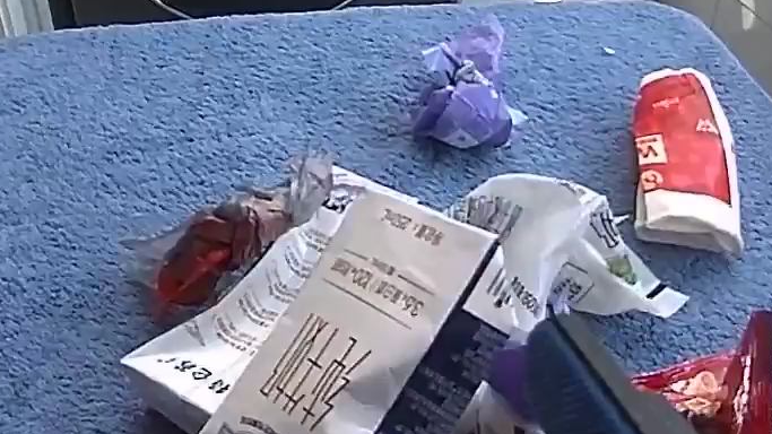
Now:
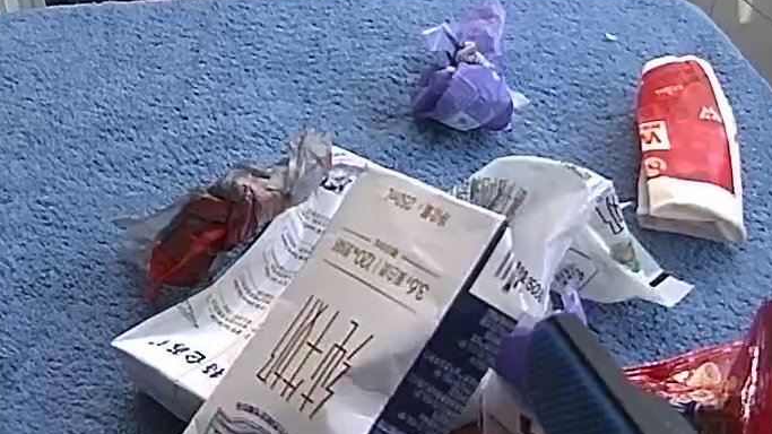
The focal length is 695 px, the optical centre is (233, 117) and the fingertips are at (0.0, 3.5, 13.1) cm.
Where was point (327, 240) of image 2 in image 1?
[326, 259]
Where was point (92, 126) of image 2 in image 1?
[99, 148]
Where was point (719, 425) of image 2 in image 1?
[712, 432]
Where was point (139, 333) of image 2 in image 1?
[148, 351]
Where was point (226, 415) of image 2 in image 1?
[231, 429]
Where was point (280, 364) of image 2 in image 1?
[283, 379]
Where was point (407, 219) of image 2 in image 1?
[403, 239]
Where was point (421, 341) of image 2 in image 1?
[416, 356]
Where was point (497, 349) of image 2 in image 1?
[490, 362]
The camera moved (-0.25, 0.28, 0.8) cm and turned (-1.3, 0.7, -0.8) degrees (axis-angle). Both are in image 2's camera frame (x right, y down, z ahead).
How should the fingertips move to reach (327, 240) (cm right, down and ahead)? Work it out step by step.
In image 1: (326, 259)
Lens distortion: small
Without the rotation = (326, 259) rotated by (1.3, -0.7, 0.8) degrees = (315, 244)
Parallax in x = 315 - 327 = -12 px
Pixels from centre = 315 - 233 = 82 px
Depth = (focal length · move right - pixels from centre · move ahead) / parallax = (695 · (-0.25) - 82 · 0.8) / (-12) = (-173.75 - 65.6) / (-12) = -239.35 / (-12) = 19.9 cm
Right of the camera = (x - centre x) · depth / focal length = (327 - 233) · 19.9 / 695 = 2.7 cm
Down from the camera = (y - centre y) · depth / focal length = (240 - 117) · 19.9 / 695 = 3.5 cm
Offset = (right, down, depth) - fingertips = (2.7, 3.5, 19.9) - (0.0, 3.5, 13.1) = (2.7, 0.0, 6.8) cm
Between the fingers? no
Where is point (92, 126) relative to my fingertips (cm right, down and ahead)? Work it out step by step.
In image 1: (99, 148)
Lens distortion: small
Without the rotation = (99, 148) rotated by (1.3, -0.7, 0.8) degrees = (90, 130)
Parallax in y = 130 - 126 = 4 px, too small to triangulate
Estimated depth ≈ 37.5 cm
Right of the camera = (x - centre x) · depth / focal length = (92 - 233) · 37.5 / 695 = -7.6 cm
Down from the camera = (y - centre y) · depth / focal length = (126 - 117) · 37.5 / 695 = 0.5 cm
Offset = (right, down, depth) - fingertips = (-7.6, 0.5, 37.5) - (0.0, 3.5, 13.1) = (-7.6, -3.0, 24.4) cm
Between the fingers? no
